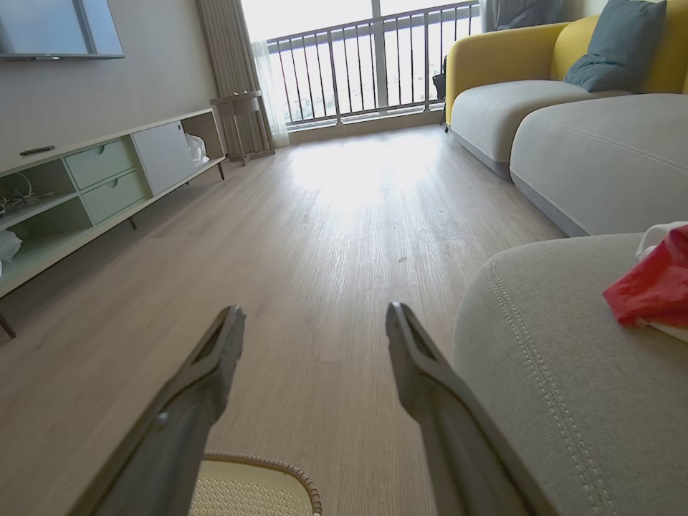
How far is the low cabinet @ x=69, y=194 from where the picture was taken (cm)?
Approx. 127.4 cm.

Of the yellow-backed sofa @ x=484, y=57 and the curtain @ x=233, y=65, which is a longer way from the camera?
The curtain.

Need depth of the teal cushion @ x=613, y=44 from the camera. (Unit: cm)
Approx. 139.7 cm.

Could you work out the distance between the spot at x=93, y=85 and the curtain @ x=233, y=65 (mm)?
Approx. 1484 mm.

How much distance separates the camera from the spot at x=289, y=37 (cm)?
Approx. 314.9 cm.

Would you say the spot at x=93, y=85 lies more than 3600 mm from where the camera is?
No.

